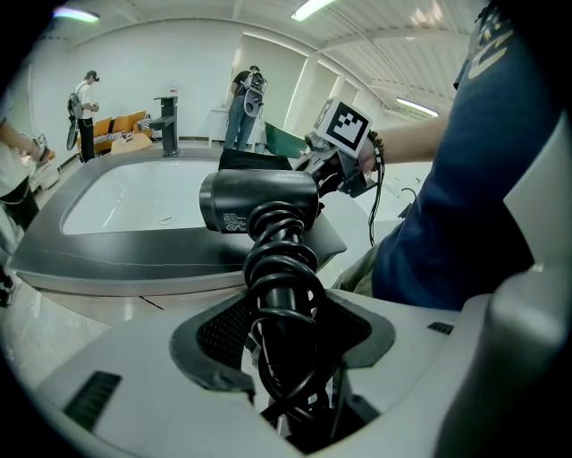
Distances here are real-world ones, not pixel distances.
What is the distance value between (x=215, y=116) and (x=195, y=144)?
766 mm

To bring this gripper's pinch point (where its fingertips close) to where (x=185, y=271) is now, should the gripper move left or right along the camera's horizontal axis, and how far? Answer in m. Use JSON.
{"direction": "left", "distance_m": 0.133}

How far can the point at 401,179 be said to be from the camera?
3375mm

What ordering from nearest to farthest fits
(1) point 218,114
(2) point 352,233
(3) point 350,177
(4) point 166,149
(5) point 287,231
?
1. (5) point 287,231
2. (3) point 350,177
3. (4) point 166,149
4. (2) point 352,233
5. (1) point 218,114

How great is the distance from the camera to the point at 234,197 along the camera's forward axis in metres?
0.128

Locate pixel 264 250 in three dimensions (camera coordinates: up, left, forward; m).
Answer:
(-0.019, 0.015, 0.104)

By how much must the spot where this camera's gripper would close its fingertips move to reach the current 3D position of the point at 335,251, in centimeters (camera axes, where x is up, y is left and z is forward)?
(0.1, -9.6, 14.8)

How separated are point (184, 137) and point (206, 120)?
654 millimetres

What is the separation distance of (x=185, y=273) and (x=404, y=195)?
16.522 ft

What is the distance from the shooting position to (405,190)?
10.644ft

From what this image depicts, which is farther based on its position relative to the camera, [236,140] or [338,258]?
[236,140]

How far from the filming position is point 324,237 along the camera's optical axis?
0.915ft

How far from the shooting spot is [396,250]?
0.929ft

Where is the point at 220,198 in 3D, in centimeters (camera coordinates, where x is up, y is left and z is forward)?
(2.8, 6.4, 12.7)

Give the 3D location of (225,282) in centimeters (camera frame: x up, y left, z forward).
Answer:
(-8.9, 9.2, 19.4)

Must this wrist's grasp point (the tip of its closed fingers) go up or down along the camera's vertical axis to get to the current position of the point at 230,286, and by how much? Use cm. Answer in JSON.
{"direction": "down", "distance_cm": 5.5}

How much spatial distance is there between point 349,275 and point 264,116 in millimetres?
3852

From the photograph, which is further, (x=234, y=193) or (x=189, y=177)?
(x=189, y=177)

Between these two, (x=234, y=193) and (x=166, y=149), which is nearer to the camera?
(x=234, y=193)

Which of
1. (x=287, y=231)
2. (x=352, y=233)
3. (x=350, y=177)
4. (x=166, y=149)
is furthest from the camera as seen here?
(x=352, y=233)

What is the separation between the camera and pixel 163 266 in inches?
5.41

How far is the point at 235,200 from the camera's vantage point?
12.8cm

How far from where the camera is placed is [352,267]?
51.8cm

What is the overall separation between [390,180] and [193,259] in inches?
203.14

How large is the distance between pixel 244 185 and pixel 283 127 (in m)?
4.089

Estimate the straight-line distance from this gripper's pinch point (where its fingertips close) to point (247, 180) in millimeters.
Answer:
111

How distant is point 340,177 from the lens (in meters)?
0.215
